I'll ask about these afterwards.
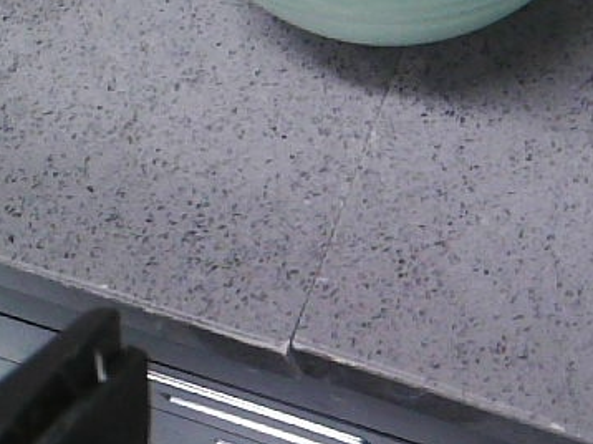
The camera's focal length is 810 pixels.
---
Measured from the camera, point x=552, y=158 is 31.6 cm away.
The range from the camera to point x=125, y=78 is 36.0 cm.
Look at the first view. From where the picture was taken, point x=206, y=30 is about 36.5 cm away.
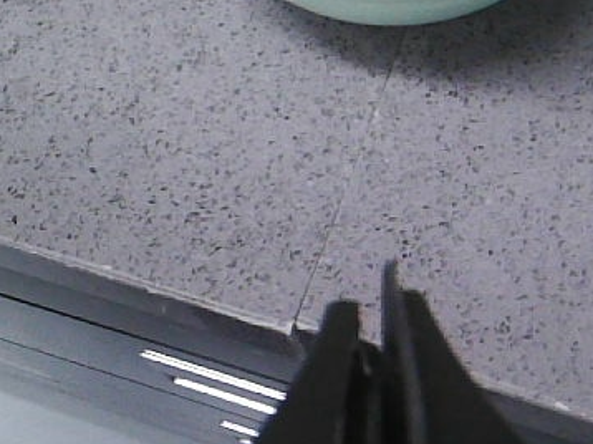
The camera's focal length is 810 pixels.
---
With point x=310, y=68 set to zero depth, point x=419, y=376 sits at -25.2 cm.
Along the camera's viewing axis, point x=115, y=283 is 32.0 cm out.
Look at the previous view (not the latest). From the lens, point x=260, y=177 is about 33.0 cm away.
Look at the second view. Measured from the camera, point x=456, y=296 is 29.5 cm away.
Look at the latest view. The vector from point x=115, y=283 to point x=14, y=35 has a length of 13.1 cm.
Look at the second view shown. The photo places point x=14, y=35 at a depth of 37.0 cm.
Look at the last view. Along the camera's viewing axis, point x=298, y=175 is 32.3 cm out.
